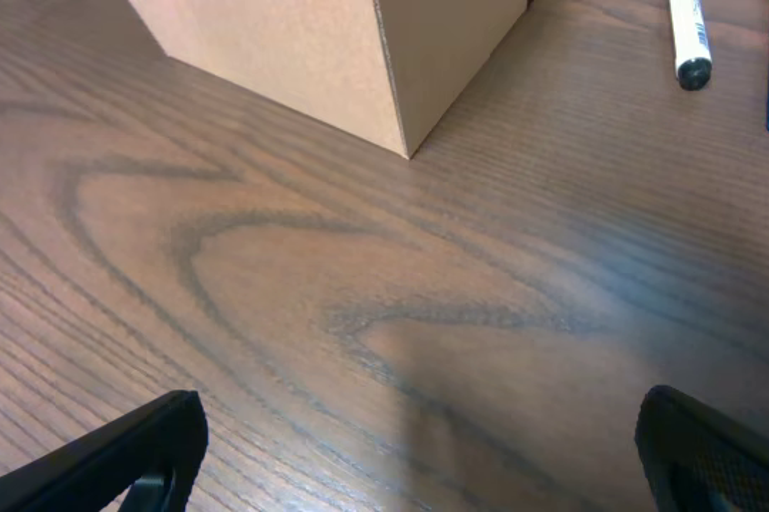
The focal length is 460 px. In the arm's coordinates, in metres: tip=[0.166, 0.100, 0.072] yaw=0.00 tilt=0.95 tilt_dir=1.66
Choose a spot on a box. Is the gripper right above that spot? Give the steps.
Box: pixel (368, 63)
Spot straight below the gripper: (444, 464)
Gap right in the image ≈ -0.024 m
Gap up in the image ≈ 0.144 m
Image right, in the arm's axes = (cos(yaw), sin(yaw)) = (cos(0.00), sin(0.00)) = (1.000, 0.000)
Image up, in the arm's axes = (-sin(yaw), cos(yaw)) = (0.000, 1.000)
Move = gap right * image right + gap up * image up = -0.024 * (1.000, 0.000) + 0.144 * (0.000, 1.000) = (-0.024, 0.144) m
Goal = tip + move = (0.166, 0.100) + (-0.024, 0.144) = (0.142, 0.244) m
Distance to move = sqrt((-0.024)^2 + 0.144^2) = 0.146 m
Lined up (within 0.02 m)? 0.146 >= 0.02, so no
